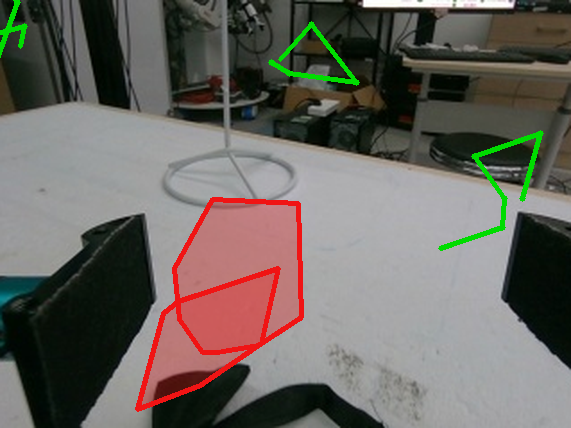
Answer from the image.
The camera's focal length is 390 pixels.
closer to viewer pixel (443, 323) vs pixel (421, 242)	Pixel (443, 323)
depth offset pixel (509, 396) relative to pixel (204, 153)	-26.4 cm
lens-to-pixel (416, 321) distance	22.8 cm
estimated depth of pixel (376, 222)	32.9 cm
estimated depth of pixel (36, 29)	200.2 cm
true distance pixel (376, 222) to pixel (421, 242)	4.1 cm
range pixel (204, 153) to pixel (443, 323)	31.8 cm
